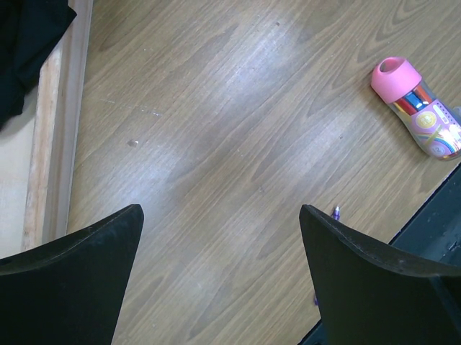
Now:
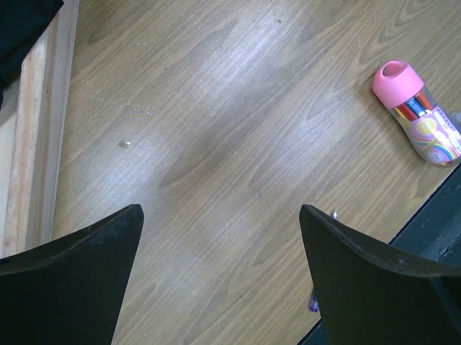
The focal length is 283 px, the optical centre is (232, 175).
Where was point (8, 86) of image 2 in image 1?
[29, 91]
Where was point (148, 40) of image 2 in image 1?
[154, 46]
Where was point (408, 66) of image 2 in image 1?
[405, 61]
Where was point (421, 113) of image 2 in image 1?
[419, 106]
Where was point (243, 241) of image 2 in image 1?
[246, 235]
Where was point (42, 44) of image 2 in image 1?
[57, 51]
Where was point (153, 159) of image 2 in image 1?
[159, 157]
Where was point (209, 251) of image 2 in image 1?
[214, 244]
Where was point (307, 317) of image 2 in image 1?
[311, 311]
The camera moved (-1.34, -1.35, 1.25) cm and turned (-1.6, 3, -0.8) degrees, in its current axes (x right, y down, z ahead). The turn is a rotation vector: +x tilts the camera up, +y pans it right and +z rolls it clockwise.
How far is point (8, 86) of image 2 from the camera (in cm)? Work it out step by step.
In image 1: (29, 91)
Lens distortion: small
Without the rotation = (29, 91) rotated by (1.6, -3, 0.8) degrees = (5, 76)
Disparity in y = 76 - 86 = -10 px
Pixels from centre = 76 - 175 = -99 px
Depth = (focal length × move down - pixels from centre × move ahead) / disparity = (283 × (-1.35) - (-99) × 1.25) / (-10) = (-382.05 - (-123.75)) / (-10) = -258.3 / (-10) = 25.8 cm
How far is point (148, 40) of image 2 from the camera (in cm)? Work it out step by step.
In image 1: (154, 46)
Lens distortion: small
Without the rotation = (154, 46) rotated by (1.6, -3, 0.8) degrees = (139, 33)
Disparity in x = 139 - 148 = -9 px, too small to triangulate
Depth by eye ≈ 28.3 cm
